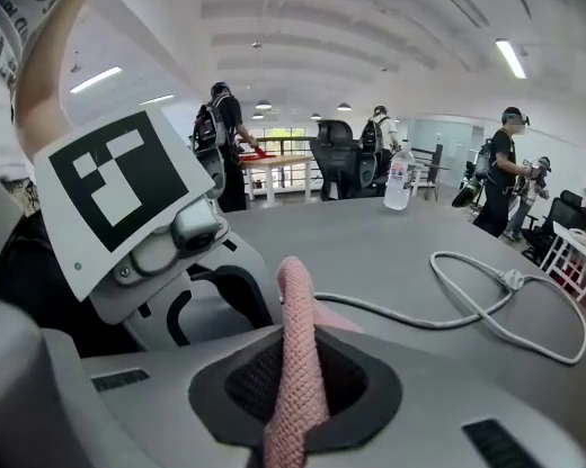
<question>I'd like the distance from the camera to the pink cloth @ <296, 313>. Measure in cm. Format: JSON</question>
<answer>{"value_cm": 9.2}</answer>
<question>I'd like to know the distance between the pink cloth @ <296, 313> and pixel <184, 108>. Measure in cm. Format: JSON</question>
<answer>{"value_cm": 591.7}</answer>
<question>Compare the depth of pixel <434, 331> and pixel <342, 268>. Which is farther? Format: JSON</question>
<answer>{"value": "pixel <342, 268>"}</answer>
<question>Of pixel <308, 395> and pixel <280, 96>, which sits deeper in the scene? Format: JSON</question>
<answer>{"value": "pixel <280, 96>"}</answer>
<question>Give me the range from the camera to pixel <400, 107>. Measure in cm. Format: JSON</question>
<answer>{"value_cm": 370.1}</answer>
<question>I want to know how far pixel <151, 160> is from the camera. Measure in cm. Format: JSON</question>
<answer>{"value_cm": 7.1}</answer>
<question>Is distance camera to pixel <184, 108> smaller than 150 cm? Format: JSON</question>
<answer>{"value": false}</answer>
